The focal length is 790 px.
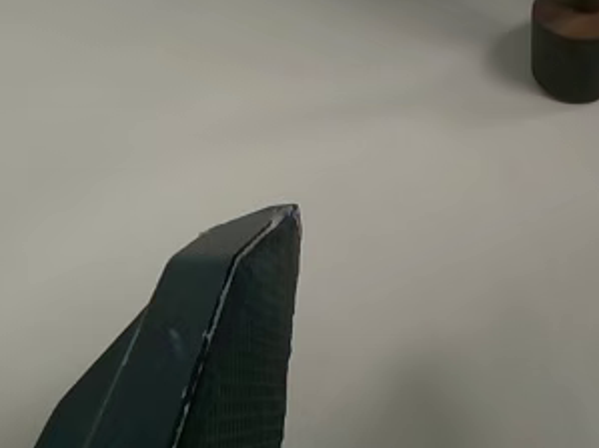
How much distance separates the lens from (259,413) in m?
0.082

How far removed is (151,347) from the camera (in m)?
0.071

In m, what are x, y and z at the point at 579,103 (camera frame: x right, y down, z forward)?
(0.065, -0.028, 0.176)

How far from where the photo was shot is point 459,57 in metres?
0.195

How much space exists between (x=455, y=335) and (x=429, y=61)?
0.282 ft

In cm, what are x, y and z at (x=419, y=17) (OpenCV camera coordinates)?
(3.2, -5.6, 20.8)

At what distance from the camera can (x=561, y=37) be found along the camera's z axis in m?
0.172

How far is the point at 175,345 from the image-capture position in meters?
0.071

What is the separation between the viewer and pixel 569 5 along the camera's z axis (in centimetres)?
17.7

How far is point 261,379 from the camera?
84mm

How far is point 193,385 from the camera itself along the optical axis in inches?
2.63

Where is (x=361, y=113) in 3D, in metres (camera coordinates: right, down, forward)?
(0.015, -0.027, 0.187)

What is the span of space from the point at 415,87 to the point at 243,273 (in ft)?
0.397

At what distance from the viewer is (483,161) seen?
0.559ft
